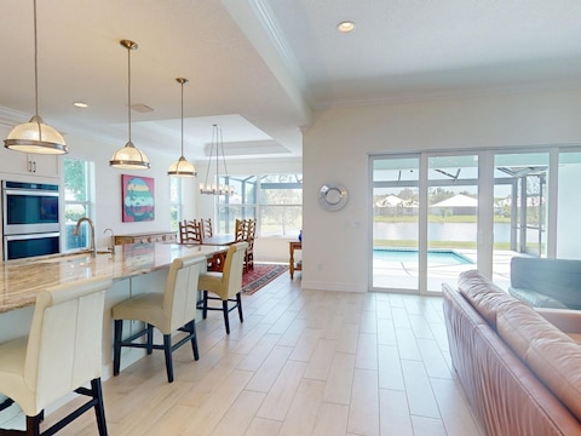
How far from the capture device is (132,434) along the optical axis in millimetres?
1969

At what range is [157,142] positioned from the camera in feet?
22.5

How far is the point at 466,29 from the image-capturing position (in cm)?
307

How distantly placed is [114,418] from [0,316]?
0.91 meters

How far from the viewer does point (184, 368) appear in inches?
109

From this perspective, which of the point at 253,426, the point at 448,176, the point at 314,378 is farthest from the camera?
the point at 448,176

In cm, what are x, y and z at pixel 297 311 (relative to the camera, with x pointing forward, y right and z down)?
(426, 8, 119)

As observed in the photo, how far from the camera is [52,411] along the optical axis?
2.16m

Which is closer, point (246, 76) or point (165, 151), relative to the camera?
point (246, 76)

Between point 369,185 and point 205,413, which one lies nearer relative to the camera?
point 205,413

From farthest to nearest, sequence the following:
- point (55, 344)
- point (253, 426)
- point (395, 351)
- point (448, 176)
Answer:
point (448, 176) > point (395, 351) > point (253, 426) > point (55, 344)

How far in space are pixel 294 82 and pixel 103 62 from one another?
1.98 metres

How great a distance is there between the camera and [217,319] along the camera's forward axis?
4030 millimetres

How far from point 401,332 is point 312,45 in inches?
121

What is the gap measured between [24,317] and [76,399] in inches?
29.2

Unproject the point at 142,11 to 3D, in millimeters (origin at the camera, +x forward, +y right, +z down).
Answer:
(2145, -952, -1325)

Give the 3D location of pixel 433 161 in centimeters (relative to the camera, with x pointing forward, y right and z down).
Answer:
(502, 213, -84)

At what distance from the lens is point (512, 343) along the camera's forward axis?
1.59 metres

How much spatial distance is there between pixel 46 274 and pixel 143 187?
498cm

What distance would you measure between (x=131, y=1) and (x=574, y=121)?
17.2 feet

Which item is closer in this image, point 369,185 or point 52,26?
point 52,26

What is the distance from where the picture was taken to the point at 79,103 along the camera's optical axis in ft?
13.5

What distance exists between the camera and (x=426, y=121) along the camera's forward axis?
192 inches
